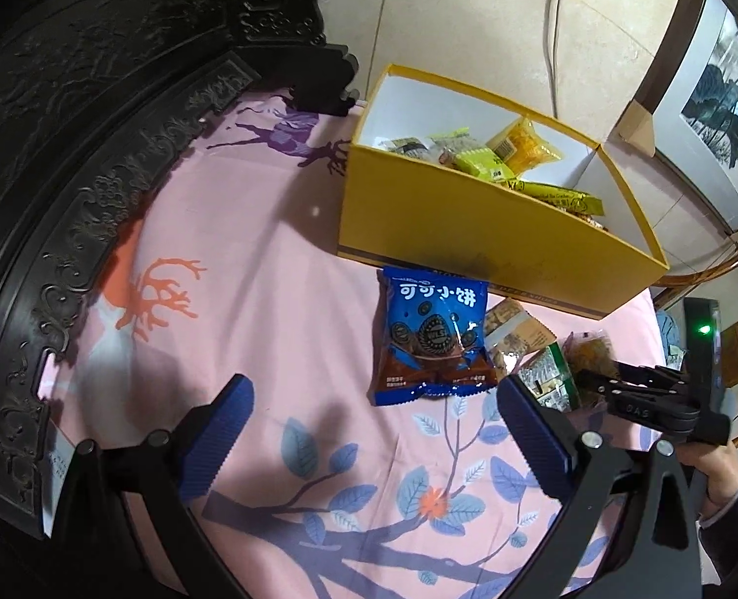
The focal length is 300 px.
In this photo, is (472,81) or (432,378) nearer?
(432,378)

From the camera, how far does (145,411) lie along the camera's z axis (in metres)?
0.182

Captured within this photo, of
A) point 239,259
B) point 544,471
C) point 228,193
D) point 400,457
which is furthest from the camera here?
point 228,193

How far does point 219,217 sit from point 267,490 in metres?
0.263

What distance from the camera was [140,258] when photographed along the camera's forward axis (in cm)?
22.7

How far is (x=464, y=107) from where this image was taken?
322mm

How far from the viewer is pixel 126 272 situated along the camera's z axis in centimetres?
23.5

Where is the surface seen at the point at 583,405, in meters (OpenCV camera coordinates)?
(0.213, 0.109, 0.233)

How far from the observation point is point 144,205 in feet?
0.836

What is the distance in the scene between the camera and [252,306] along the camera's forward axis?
0.798ft

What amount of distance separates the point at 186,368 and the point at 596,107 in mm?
710

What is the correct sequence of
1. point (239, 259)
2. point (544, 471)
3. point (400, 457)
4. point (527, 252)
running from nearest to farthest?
point (544, 471) < point (400, 457) < point (527, 252) < point (239, 259)

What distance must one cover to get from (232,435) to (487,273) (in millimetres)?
241

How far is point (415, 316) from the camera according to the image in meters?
0.233

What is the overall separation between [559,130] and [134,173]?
51.2 cm

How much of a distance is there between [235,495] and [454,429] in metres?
0.178

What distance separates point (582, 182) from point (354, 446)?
468 mm

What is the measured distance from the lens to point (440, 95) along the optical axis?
31.6 cm

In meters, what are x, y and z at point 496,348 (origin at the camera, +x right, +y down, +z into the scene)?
(0.105, 0.041, 0.232)

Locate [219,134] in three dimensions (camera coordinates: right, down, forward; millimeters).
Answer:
(-223, -242, 359)

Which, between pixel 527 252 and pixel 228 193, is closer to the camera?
pixel 527 252

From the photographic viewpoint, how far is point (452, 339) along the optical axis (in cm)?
22.1

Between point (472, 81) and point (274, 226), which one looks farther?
point (472, 81)
